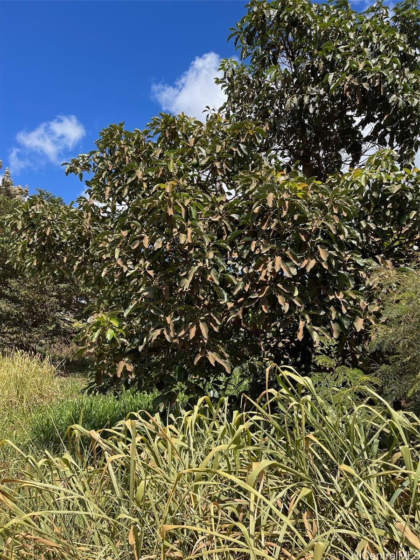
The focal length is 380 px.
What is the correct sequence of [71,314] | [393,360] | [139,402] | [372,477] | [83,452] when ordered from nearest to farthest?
[372,477] → [393,360] → [83,452] → [139,402] → [71,314]

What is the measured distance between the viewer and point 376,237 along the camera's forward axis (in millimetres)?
3135

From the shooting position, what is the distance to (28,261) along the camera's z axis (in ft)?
14.3

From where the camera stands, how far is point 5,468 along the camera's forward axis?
2748 millimetres

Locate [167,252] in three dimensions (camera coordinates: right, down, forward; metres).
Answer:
(-0.33, -0.21, 2.92)

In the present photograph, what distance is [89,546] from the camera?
4.89 feet

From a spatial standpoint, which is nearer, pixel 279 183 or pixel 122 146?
pixel 279 183

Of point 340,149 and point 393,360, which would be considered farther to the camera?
point 340,149

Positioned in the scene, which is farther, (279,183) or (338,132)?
(338,132)

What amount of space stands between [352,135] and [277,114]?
2.72 feet

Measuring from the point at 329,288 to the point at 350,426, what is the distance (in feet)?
4.29

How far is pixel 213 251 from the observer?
2609mm

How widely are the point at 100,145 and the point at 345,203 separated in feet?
8.34

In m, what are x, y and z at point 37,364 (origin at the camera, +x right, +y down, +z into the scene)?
(-2.82, 1.38, 6.17)

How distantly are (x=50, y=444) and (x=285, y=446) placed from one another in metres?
2.68

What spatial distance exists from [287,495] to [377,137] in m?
3.71

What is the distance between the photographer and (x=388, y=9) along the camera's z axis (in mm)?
3926

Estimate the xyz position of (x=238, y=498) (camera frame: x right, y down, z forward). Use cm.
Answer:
(12, 96, 166)

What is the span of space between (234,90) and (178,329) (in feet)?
10.6

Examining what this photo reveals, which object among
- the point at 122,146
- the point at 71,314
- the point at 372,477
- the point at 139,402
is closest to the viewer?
the point at 372,477

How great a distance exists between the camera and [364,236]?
296cm

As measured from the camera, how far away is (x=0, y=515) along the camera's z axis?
1.90 meters

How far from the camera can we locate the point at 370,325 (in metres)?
2.69
